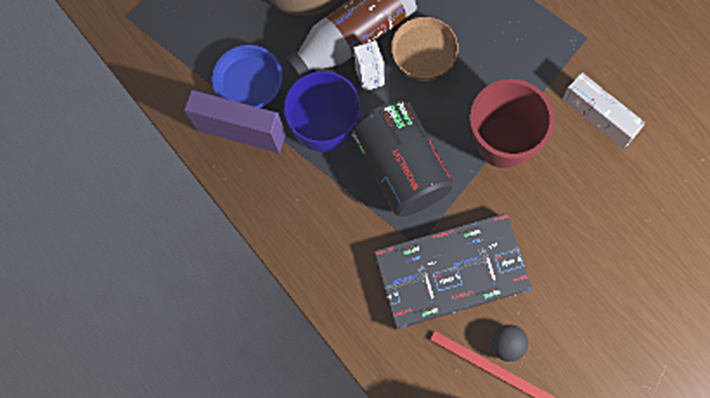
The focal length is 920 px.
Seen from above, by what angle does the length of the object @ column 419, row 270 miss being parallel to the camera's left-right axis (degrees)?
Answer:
16°.
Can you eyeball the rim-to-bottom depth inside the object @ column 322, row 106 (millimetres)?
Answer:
35 millimetres.
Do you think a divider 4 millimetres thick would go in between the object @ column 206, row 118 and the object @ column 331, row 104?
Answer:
Yes.
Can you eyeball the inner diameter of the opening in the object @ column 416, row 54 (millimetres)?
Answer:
75 millimetres.
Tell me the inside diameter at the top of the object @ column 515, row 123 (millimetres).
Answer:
80 millimetres.
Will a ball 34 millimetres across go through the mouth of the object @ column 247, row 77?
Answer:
Yes.
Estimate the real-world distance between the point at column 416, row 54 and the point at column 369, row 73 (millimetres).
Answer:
80 millimetres.
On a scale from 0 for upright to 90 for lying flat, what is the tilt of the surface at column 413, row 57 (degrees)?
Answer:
90°.
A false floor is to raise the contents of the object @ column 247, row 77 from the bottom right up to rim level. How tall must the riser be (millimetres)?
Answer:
14 millimetres.
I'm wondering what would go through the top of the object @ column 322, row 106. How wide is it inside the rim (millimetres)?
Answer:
81 millimetres.
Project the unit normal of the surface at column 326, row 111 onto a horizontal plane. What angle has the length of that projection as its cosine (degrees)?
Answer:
90°.
